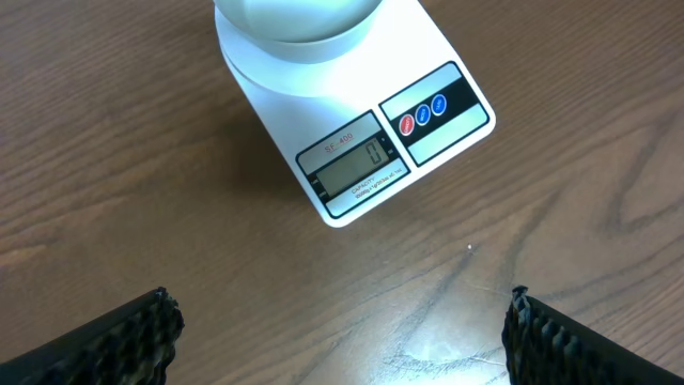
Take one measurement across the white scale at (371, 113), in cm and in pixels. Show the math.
Real size ≈ 15.0 cm
Edge pixels: (266, 127), (432, 22)
Size in the image = √((432 - 266)² + (127 - 22)²) = 196 px
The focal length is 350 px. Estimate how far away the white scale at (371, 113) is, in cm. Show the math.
Distance from the camera = focal length × real size / size in the image = 350 × 15.0 / 196 = 26.8 cm
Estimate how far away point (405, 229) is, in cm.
26.5
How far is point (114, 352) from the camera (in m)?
0.074
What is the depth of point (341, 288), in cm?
26.0
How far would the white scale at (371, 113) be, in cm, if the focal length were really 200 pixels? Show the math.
Distance from the camera = focal length × real size / size in the image = 200 × 15.0 / 196 = 15.3 cm
